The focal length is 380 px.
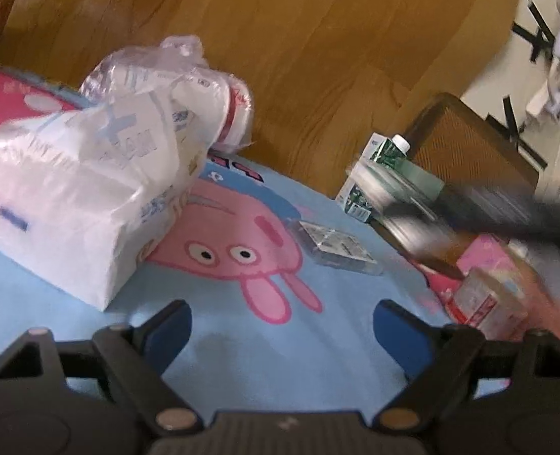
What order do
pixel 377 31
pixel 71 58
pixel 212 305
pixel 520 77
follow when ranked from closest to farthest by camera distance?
pixel 212 305, pixel 71 58, pixel 377 31, pixel 520 77

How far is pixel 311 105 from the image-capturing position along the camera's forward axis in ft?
1.632

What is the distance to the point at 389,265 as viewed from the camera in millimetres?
398

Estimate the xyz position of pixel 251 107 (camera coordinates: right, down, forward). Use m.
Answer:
(-0.031, -0.127, 0.388)

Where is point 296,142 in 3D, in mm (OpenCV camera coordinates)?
(23, -119, 521)

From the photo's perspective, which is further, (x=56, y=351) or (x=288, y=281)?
(x=288, y=281)

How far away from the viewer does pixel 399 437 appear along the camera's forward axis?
55 mm

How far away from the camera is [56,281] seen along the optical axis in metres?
0.142

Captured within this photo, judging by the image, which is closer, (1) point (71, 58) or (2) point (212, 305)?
(2) point (212, 305)

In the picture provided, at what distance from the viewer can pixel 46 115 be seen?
263 mm

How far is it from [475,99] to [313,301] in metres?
0.487

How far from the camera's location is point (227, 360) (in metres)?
0.172

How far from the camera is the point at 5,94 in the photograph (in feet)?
0.823

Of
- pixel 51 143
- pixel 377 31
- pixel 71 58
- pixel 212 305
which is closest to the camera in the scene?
pixel 51 143

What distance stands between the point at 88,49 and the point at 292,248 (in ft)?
1.169

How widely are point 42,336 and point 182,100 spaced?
0.301 metres

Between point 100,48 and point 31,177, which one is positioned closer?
point 31,177

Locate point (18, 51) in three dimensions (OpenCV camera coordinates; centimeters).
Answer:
(-33.3, -21.9, 35.1)

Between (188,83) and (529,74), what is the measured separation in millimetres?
582

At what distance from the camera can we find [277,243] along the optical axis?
0.982ft

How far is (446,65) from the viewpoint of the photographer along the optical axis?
1.602 ft

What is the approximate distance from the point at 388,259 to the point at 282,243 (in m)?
0.165

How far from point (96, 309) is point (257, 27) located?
0.406 meters
